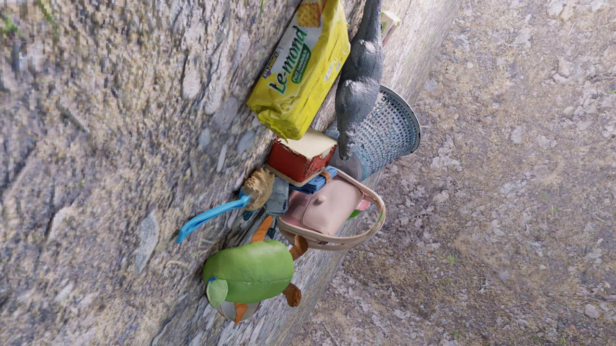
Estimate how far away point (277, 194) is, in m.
0.868
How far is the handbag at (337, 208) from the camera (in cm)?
96.7
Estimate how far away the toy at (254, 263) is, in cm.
85.5
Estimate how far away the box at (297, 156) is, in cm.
87.8
